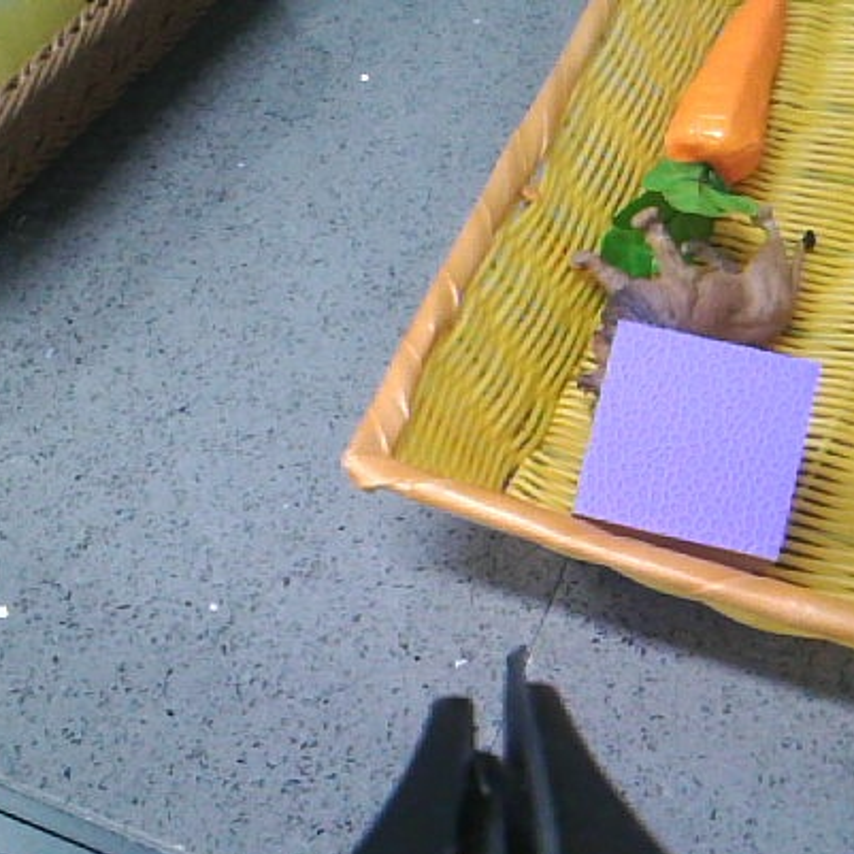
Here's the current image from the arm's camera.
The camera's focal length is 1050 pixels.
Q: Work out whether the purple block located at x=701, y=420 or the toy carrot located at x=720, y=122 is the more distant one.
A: toy carrot
